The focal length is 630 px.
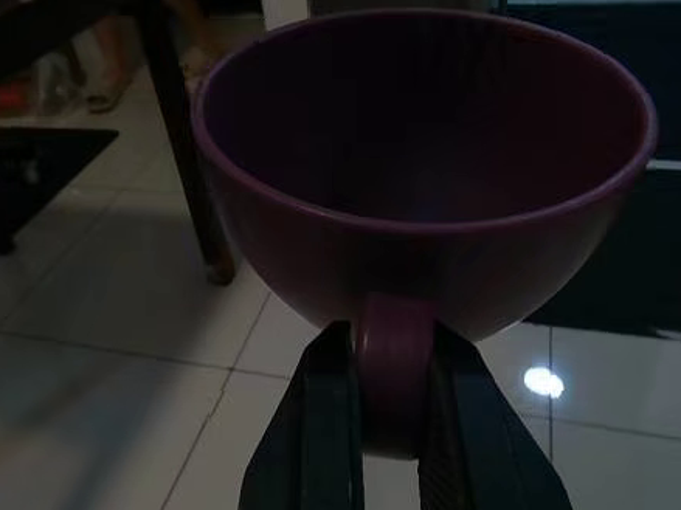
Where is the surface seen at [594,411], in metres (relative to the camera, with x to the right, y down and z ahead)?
(0.380, 0.235, 0.959)

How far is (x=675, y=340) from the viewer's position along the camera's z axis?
3.448ft

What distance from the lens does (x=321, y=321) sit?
0.123 metres

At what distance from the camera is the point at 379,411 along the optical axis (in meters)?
0.089

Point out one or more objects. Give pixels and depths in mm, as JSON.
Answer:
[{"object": "cup", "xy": [421, 161], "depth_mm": 172}]

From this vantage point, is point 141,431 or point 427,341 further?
point 141,431

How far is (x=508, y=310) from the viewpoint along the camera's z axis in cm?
11.3

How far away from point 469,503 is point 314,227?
4.5 cm

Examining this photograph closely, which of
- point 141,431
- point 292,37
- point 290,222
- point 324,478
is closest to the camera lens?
point 324,478

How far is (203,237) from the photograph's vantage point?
47.54 inches

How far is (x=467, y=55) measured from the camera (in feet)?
0.503

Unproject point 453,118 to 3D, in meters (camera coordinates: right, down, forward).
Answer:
(0.029, -0.035, 0.163)

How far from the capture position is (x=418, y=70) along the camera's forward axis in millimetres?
159

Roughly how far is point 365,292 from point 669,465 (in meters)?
0.943

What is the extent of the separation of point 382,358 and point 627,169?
2.00 inches

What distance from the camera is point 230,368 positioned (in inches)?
43.16

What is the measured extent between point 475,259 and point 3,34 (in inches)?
29.09

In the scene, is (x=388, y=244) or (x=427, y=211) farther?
(x=427, y=211)
